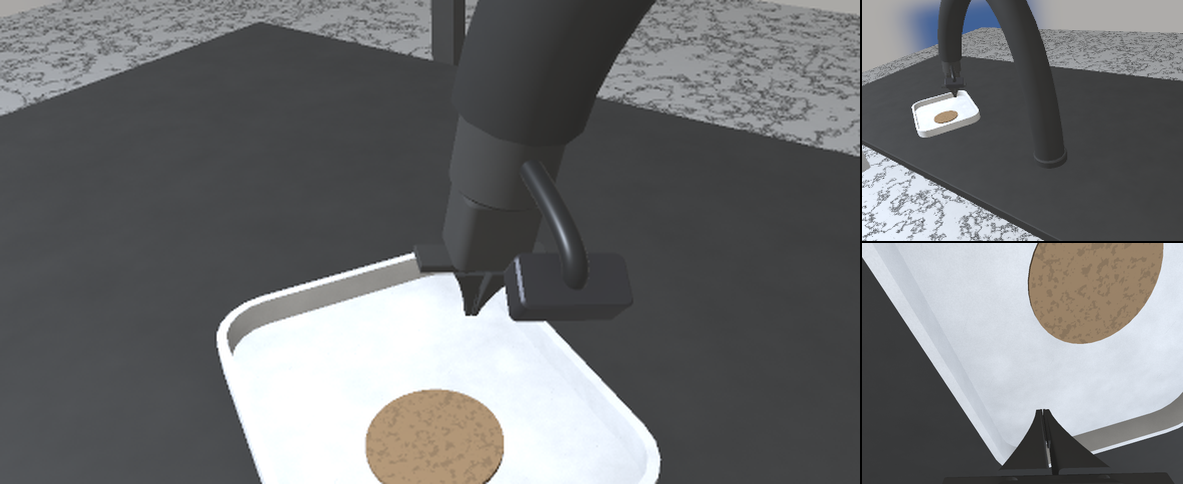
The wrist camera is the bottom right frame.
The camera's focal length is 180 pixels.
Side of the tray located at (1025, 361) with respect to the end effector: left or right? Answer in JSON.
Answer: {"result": "left"}
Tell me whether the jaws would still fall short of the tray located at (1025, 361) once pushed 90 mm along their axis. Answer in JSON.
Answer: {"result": false}
